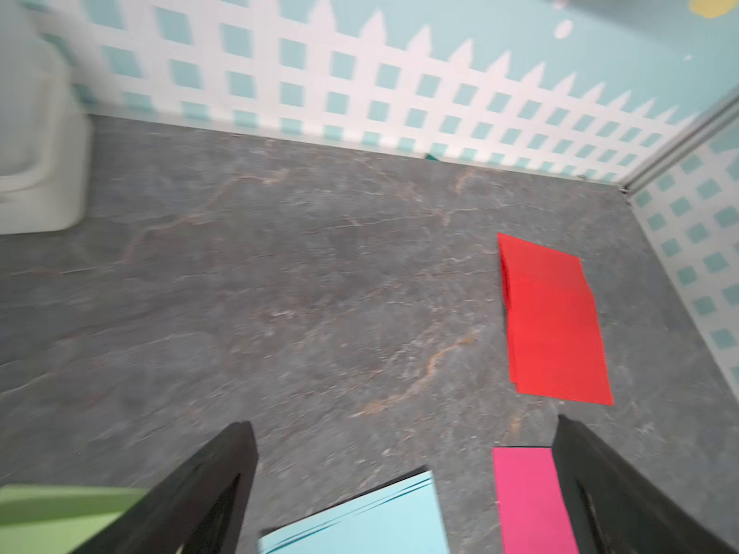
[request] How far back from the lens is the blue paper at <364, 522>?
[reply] 10.6in.
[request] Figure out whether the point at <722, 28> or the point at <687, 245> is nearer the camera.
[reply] The point at <722, 28>.
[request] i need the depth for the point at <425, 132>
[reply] 19.3in.
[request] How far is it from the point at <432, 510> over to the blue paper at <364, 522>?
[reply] 2.5in.
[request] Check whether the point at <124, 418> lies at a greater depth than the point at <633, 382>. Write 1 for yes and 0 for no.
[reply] 0
